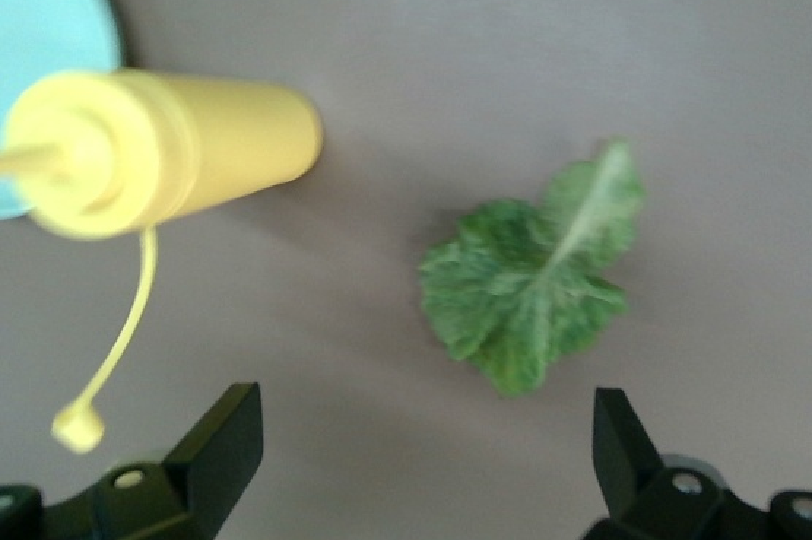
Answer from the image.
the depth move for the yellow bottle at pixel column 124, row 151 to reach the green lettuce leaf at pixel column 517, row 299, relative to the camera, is farther
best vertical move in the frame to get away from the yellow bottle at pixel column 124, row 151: down
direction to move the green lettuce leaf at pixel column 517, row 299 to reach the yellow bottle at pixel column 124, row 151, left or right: left
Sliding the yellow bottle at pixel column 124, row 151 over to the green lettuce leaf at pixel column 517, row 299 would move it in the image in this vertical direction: down.
